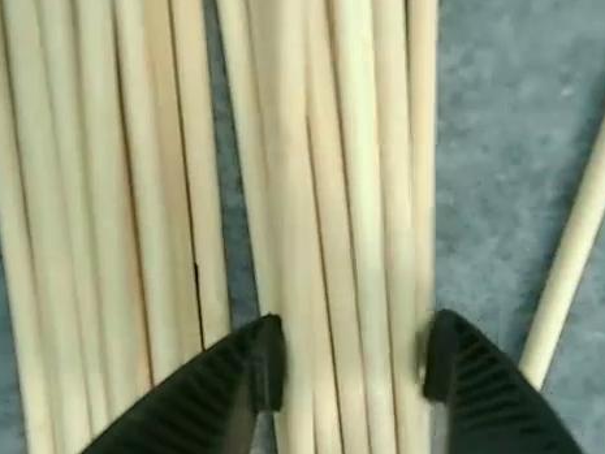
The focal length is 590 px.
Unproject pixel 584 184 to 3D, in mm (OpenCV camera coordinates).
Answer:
(56, -9, 116)

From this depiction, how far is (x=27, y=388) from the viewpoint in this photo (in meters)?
0.120

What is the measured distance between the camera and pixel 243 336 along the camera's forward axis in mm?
111

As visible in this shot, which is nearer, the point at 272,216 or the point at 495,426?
the point at 495,426

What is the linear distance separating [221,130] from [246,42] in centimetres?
1.7

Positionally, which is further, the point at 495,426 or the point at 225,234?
the point at 225,234

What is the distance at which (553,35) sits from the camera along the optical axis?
110 mm

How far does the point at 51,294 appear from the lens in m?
0.117

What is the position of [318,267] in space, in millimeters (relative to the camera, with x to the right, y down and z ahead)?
(3, 8, 118)

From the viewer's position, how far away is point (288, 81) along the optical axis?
0.354ft

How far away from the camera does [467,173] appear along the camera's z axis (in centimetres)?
11.5

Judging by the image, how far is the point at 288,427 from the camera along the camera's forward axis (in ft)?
0.404

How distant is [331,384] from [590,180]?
0.067 meters

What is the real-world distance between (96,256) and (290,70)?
0.171 feet

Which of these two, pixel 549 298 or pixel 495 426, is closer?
pixel 495 426

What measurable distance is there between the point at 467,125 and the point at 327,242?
0.036 meters

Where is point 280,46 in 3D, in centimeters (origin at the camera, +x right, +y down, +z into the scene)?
(-0.4, -3.3, 10.7)

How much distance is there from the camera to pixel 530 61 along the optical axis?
0.111 metres

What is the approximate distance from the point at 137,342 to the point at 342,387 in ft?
0.141

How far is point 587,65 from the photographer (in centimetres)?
11.1
